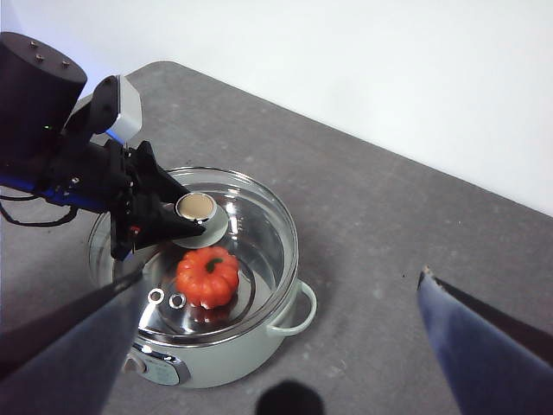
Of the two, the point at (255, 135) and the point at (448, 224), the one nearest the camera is the point at (448, 224).
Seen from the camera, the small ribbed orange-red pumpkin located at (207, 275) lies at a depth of 479 millimeters.
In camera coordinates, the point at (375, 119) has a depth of 818 millimeters.
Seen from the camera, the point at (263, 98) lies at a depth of 946 millimeters.
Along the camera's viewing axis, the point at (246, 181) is 539 millimeters out.
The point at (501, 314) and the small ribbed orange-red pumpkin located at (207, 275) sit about 410 millimeters from each other.
